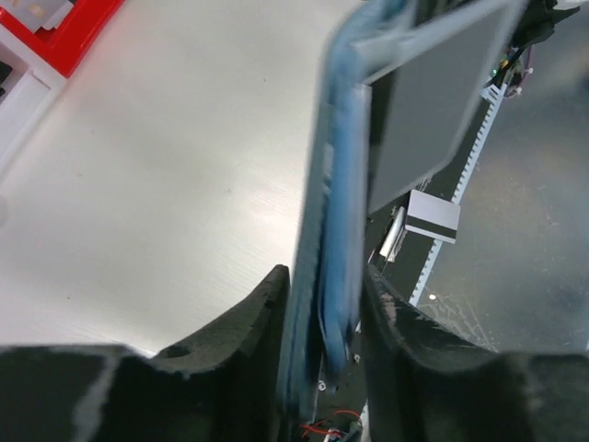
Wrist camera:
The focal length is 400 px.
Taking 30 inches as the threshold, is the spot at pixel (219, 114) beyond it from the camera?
Nope
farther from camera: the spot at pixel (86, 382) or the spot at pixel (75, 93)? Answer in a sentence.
It would be the spot at pixel (75, 93).
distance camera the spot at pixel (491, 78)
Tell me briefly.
22.2 inches.
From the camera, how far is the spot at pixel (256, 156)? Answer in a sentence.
I'd estimate 17.6 inches.
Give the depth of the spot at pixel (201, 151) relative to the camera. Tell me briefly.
Around 16.9 inches.
